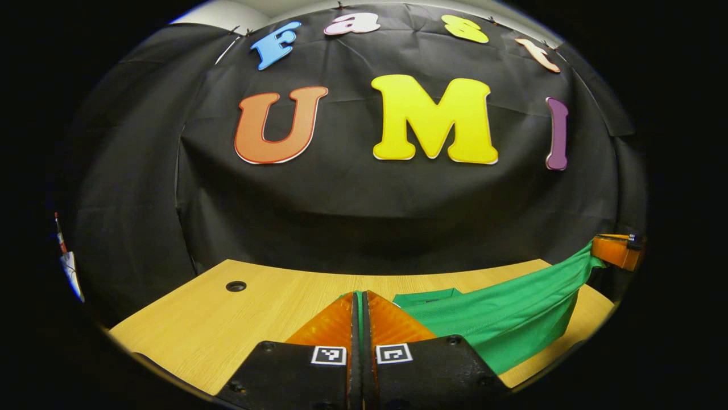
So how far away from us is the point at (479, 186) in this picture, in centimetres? 40.8 centimetres, roughly.
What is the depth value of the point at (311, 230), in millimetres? 465 millimetres, roughly.
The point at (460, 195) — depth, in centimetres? About 41.6 centimetres from the camera.
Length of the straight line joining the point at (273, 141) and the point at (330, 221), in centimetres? Just about 29.8 centimetres.
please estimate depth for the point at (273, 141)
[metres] Approximately 0.430 metres.
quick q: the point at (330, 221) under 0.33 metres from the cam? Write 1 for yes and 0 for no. 0
